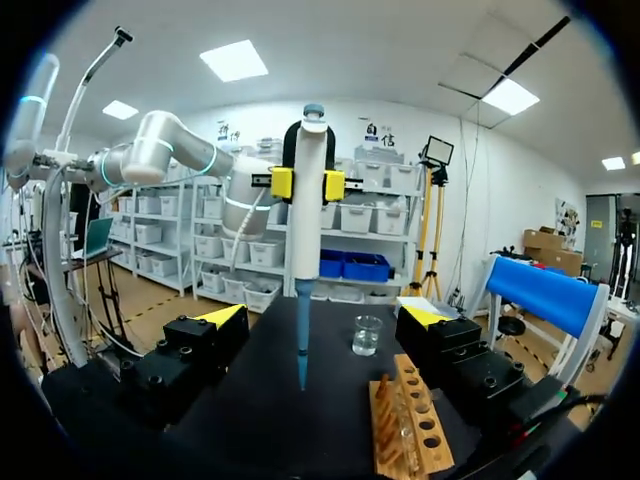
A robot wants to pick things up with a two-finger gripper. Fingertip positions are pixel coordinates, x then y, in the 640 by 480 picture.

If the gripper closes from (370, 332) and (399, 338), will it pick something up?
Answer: No

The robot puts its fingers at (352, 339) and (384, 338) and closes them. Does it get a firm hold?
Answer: Yes

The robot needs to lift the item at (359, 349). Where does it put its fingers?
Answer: [[350, 330], [384, 334]]

